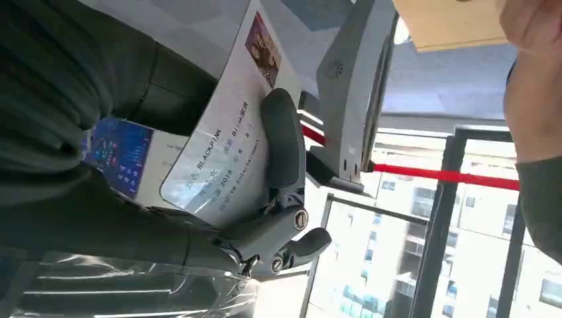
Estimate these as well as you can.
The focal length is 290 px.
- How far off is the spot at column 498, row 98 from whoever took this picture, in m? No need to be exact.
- 2.17 m.
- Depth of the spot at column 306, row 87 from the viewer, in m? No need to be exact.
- 3.12 m.
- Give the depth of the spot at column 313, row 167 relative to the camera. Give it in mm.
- 1145 mm.
